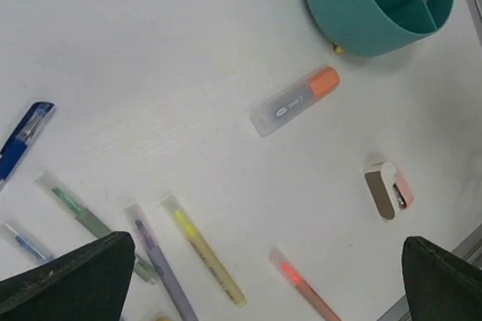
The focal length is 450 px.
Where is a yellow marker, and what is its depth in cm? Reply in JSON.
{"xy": [193, 236], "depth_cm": 38.3}
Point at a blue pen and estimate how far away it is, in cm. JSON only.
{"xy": [31, 123], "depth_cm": 31.9}
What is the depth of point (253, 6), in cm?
44.0
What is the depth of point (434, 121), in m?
0.583
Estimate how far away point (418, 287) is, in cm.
13.1
